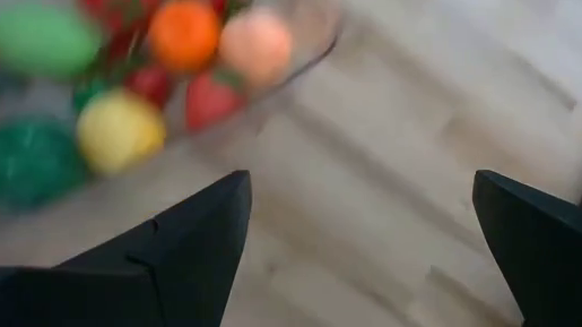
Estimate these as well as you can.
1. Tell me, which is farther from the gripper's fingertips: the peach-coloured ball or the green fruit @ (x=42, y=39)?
green fruit
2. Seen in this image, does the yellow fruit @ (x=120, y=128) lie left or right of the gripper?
left
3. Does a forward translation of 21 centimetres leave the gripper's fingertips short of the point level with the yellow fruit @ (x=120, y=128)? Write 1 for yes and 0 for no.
0
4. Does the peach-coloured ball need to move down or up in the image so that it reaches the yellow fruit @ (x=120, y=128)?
down
